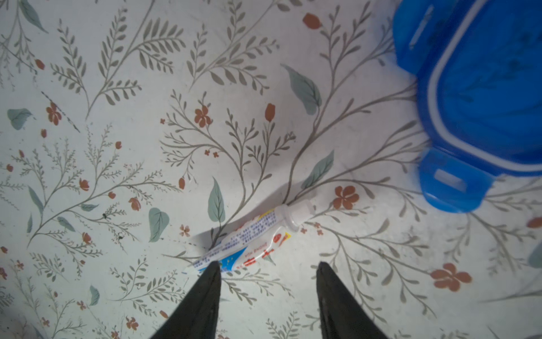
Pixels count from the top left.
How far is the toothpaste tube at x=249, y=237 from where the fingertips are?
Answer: 3.7 cm
